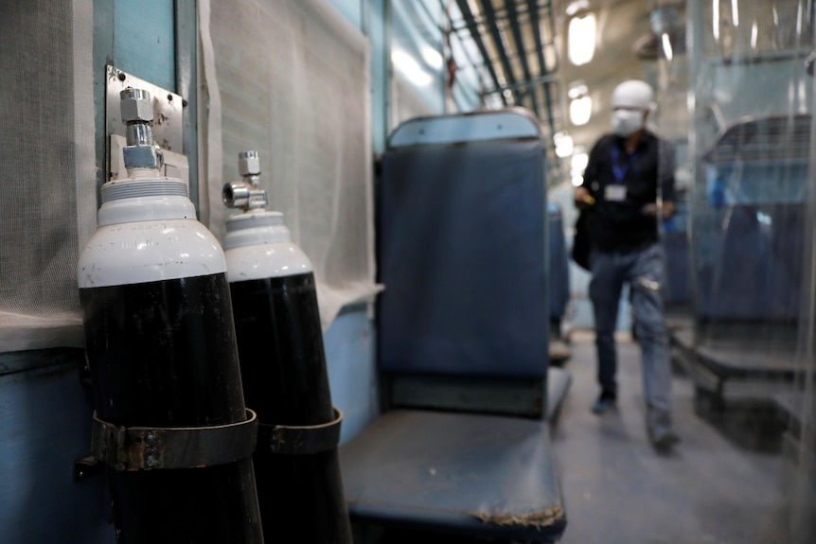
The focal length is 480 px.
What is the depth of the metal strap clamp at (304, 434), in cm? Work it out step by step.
Opposite edges: (256, 444), (340, 427)
Physical size ~ 11.5 cm
Apparent size = sqrt((340 - 256)**2 + (444 - 427)**2) = 86 px
Depth = focal length * physical size / apparent size = 480 * 11.5 / 86 = 64.2 cm
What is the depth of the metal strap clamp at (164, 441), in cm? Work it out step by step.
Opposite edges: (92, 442), (257, 436)
Physical size ~ 15.5 cm
Apparent size = sqrt((257 - 92)**2 + (442 - 436)**2) = 165 px
Depth = focal length * physical size / apparent size = 480 * 15.5 / 165 = 45.1 cm
